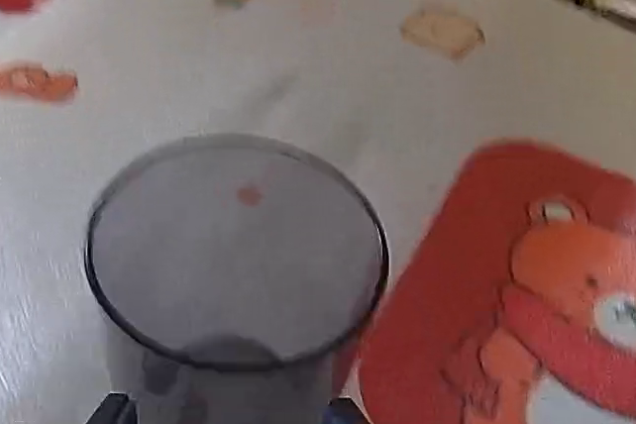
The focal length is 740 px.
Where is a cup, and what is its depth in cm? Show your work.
Location: (223, 377)
Endpoints: (107, 346), (387, 278)
Size in the image = sqrt((387 - 107)^2 + (346 - 278)^2) = 288 px
Actual size ≈ 6.5 cm
Depth = focal length * actual size / size in the image = 740 * 6.5 / 288 = 16.7 cm
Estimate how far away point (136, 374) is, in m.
0.168
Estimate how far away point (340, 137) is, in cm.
33.1
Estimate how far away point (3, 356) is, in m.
0.253
